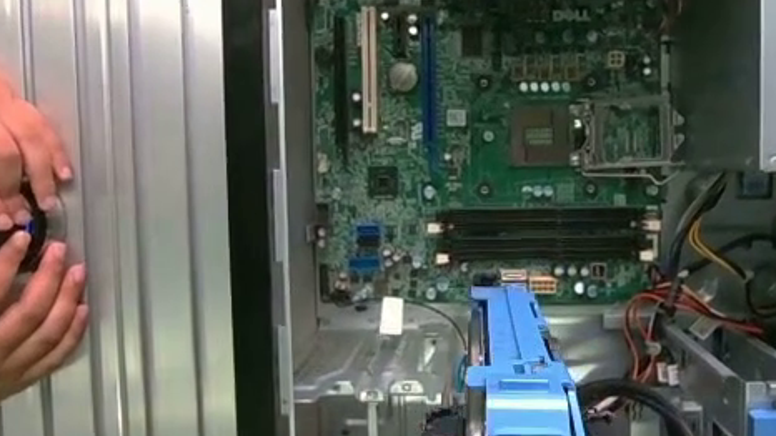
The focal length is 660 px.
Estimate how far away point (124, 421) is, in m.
0.496
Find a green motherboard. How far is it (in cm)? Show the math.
Location: (495, 135)
Opposite edges: (315, 131), (671, 131)
Size in the image = 671 − 315 = 356 px
True size ≈ 24.5 cm
Distance = focal length × true size ÷ size in the image = 660 × 24.5 ÷ 356 = 45.4 cm
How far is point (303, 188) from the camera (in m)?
0.449
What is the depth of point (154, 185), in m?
0.485
